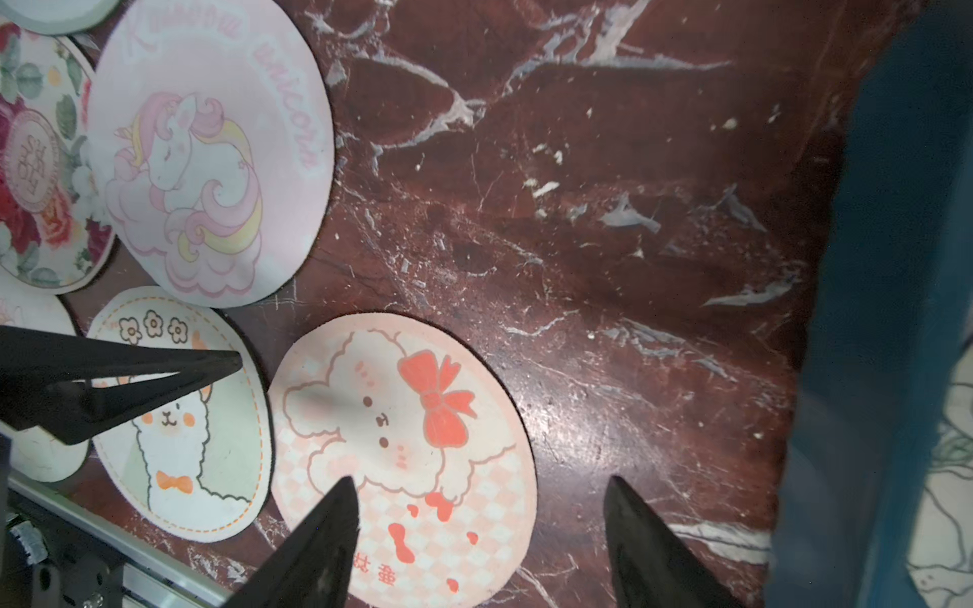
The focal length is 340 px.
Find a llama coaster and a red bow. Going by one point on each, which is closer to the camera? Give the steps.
Llama coaster: pixel (184, 446), depth ≈ 24.4 cm
Red bow: pixel (444, 418), depth ≈ 19.1 cm
Comparison: 19.1 < 24.4
Closer to the camera: red bow
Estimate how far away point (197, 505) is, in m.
0.248
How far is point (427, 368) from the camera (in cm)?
18.9
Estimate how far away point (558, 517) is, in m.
0.184
